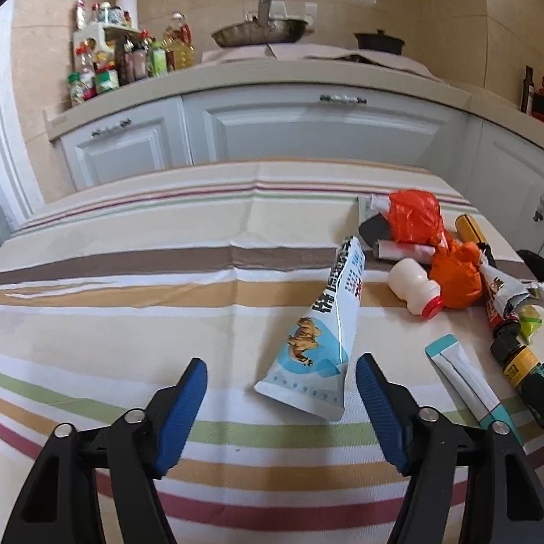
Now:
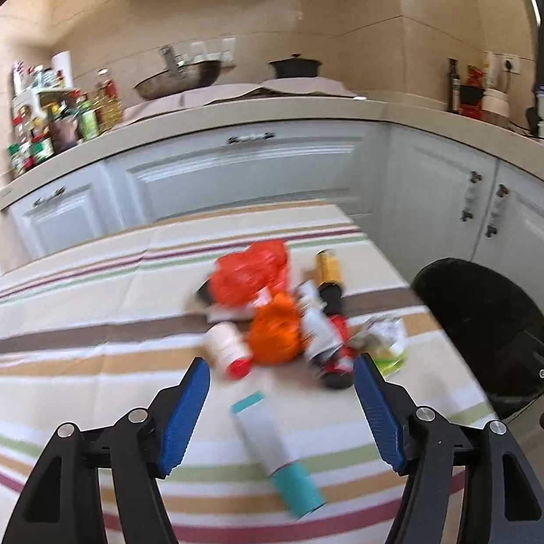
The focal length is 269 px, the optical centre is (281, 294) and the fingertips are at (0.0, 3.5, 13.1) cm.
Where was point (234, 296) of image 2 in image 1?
[417, 234]
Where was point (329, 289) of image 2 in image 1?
[484, 248]
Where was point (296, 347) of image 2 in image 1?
[480, 294]
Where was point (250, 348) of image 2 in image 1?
[439, 288]
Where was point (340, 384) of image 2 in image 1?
[507, 338]
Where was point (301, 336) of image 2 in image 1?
[485, 283]
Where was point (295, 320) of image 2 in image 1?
[477, 268]
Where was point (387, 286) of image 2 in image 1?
[512, 258]
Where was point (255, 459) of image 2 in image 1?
[462, 406]
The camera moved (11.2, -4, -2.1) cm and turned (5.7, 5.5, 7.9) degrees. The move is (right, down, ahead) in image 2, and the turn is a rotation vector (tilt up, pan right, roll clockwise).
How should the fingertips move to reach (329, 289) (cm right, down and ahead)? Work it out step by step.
In image 1: (484, 248)
Lens distortion: too large to triangulate
Depth ≈ 22.8 cm
Right of the camera = (x - centre x) * depth / focal length = (329 - 281) * 22.8 / 269 = 4.1 cm
Down from the camera = (y - centre y) * depth / focal length = (289 - 294) * 22.8 / 269 = -0.4 cm
Offset = (right, down, depth) - fingertips = (4.1, -0.4, 22.8) - (0.0, 3.5, 13.1) = (4.1, -3.9, 9.7) cm
Between the fingers? no
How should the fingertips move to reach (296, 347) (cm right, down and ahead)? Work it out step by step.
In image 1: (480, 294)
Lens distortion: too large to triangulate
Depth ≈ 18.2 cm
Right of the camera = (x - centre x) * depth / focal length = (296 - 281) * 18.2 / 269 = 1.0 cm
Down from the camera = (y - centre y) * depth / focal length = (347 - 294) * 18.2 / 269 = 3.6 cm
Offset = (right, down, depth) - fingertips = (1.0, 3.6, 18.2) - (0.0, 3.5, 13.1) = (1.0, 0.1, 5.1) cm
Between the fingers? no
